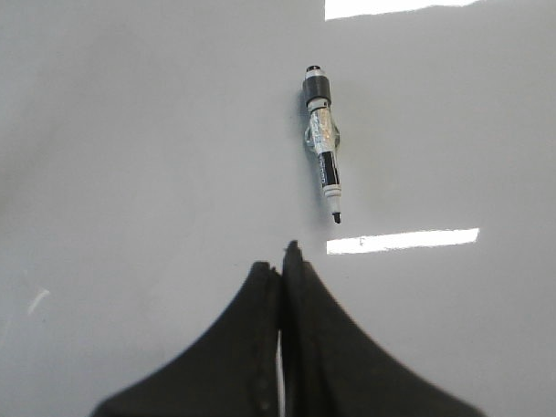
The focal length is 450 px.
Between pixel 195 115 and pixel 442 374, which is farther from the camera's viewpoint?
pixel 195 115

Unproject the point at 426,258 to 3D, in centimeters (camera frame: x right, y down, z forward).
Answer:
(12.2, 4.1, 36.8)

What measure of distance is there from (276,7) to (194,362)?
40.7cm

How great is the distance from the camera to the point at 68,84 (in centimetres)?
41.6

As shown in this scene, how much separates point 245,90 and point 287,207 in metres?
0.12

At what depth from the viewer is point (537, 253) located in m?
0.36

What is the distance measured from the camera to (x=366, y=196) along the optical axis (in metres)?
0.38

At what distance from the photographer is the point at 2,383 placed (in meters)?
0.37

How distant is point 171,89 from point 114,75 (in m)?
0.06

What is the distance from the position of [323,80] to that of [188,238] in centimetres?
17.6

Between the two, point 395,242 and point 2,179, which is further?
point 2,179

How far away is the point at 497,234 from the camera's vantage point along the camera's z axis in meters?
0.37

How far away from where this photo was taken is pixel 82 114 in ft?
1.34

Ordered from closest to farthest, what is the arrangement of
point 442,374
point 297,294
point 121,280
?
point 297,294 → point 442,374 → point 121,280

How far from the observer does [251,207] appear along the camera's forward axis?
0.38 meters

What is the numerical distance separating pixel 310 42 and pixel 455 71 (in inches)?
5.21

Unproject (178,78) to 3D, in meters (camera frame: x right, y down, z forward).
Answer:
(-0.092, -0.121, 0.411)

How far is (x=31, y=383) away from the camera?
14.44 inches

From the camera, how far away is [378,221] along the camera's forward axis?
1.233 feet

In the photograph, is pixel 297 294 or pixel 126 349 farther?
pixel 126 349

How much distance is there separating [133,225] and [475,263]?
0.28 meters

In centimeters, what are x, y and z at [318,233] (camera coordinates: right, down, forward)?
(3.4, 2.1, 37.7)

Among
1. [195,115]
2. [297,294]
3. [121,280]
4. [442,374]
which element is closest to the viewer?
[297,294]
